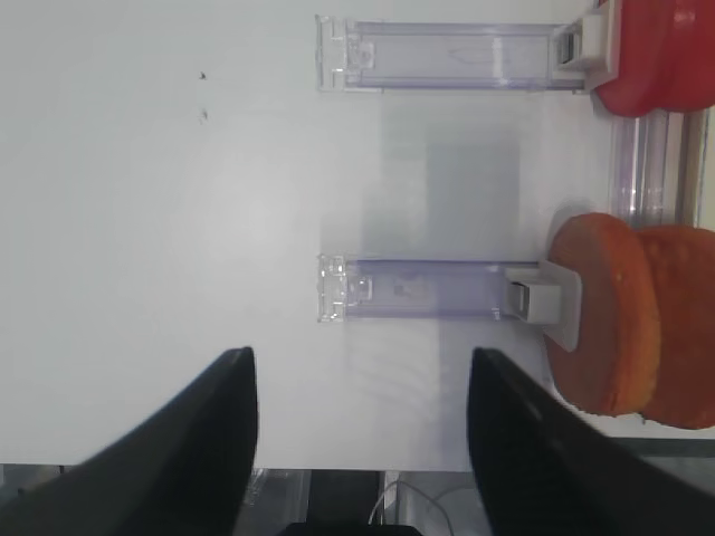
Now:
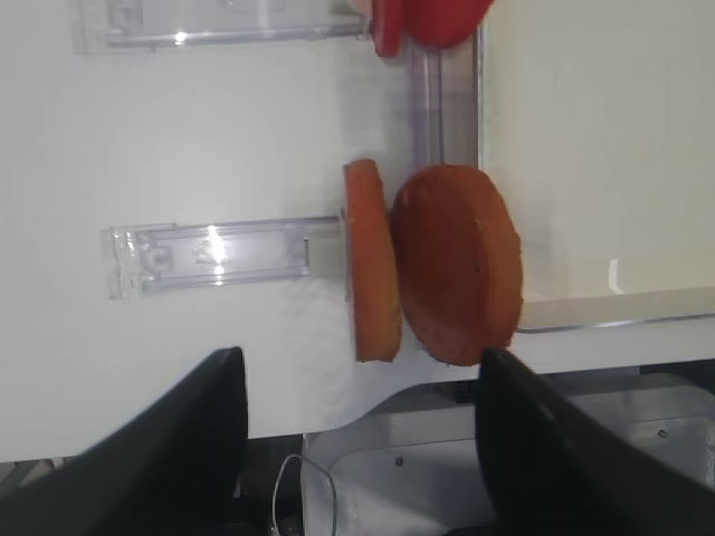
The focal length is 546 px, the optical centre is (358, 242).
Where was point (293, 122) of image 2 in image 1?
[504, 168]
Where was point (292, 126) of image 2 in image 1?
[502, 172]
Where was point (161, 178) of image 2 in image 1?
[375, 212]
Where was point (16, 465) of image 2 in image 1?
hidden
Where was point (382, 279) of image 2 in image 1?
[651, 336]
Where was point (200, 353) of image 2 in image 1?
[389, 382]
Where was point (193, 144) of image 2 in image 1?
[408, 183]
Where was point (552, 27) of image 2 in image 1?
out of view
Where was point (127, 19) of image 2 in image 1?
[365, 65]
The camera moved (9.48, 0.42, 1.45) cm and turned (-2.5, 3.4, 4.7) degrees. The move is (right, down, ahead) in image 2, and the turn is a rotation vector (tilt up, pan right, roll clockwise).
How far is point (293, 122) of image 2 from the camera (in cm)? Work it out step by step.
Same point in image 1: (504, 168)
Lens distortion: small
Corrected for the turn = (504, 168) rotated by (2.5, -3.4, -4.7) degrees = (463, 134)
Parallax in x = 463 - 293 = 170 px
Pixels from centre = 463 - 358 = 105 px
Depth = (focal length × move right - pixels from centre × move ahead) / parallax = (546 × 9.48 - 105 × 1.45) / 170 = (5176.08 - 152.25) / 170 = 5023.83 / 170 = 29.6 cm
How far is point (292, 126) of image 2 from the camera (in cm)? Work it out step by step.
Same point in image 1: (502, 172)
Lens distortion: small
Corrected for the turn = (502, 172) rotated by (2.5, -3.4, -4.7) degrees = (462, 139)
Parallax in x = 462 - 292 = 170 px
Pixels from centre = 462 - 358 = 104 px
Depth = (focal length × move right - pixels from centre × move ahead) / parallax = (546 × 9.48 - 104 × 1.45) / 170 = (5176.08 - 150.8) / 170 = 5025.28 / 170 = 29.6 cm
